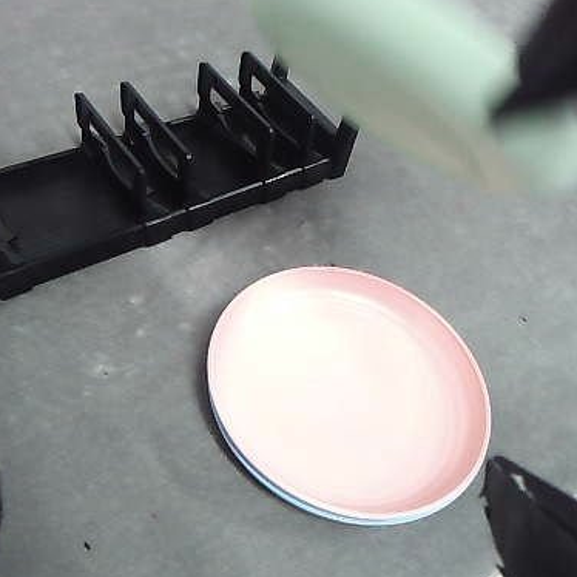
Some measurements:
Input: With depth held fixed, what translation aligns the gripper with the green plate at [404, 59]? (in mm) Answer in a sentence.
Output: Lining the jaws up with the green plate at [404, 59] requires a translation of 63 millimeters to the right and 68 millimeters up.
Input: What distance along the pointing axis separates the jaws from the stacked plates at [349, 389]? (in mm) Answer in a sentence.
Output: Along the tool axis, the stacked plates at [349, 389] sit beyond the tool tip by 351 millimeters.
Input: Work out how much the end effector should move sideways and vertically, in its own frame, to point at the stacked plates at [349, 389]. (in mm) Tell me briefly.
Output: Move 75 millimeters to the right and 158 millimeters down.
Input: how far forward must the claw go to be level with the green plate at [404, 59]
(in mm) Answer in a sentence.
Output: Along the tool axis, the green plate at [404, 59] sits beyond the tool tip by 192 millimeters.
